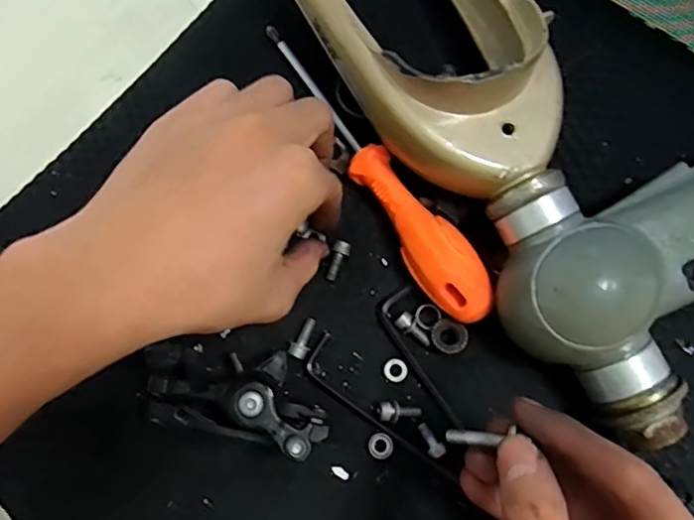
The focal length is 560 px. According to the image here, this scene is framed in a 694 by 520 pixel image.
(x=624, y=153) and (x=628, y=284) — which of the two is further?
(x=624, y=153)

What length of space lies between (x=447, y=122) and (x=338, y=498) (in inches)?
7.39

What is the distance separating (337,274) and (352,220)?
0.107 ft

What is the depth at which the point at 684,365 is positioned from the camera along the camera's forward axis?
0.296m

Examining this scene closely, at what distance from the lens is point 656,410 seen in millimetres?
249

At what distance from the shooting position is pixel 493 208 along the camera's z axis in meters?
0.272

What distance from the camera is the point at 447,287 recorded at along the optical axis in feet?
0.905

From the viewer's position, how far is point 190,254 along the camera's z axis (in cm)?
20.0

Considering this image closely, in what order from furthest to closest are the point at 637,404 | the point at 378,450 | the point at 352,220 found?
the point at 352,220, the point at 378,450, the point at 637,404

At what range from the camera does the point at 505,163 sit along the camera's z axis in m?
0.264

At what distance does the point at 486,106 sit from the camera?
0.874 feet

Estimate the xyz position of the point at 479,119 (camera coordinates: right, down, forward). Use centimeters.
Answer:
(6.3, -6.7, 26.5)

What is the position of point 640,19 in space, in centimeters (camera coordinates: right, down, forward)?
(18.8, -15.4, 35.8)

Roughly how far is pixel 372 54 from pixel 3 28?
0.825 meters

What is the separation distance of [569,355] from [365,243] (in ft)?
0.386

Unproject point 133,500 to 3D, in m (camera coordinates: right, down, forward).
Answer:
(-0.103, 0.116, 0.269)

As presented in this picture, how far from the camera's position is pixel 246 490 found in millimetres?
270

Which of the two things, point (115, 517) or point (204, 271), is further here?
point (115, 517)

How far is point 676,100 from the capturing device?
33.6 cm

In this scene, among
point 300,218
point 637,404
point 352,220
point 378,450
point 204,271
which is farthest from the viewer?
point 352,220

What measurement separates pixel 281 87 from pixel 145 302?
0.382 feet

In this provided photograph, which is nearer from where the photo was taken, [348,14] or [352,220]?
[348,14]

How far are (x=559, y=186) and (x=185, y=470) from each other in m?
0.225
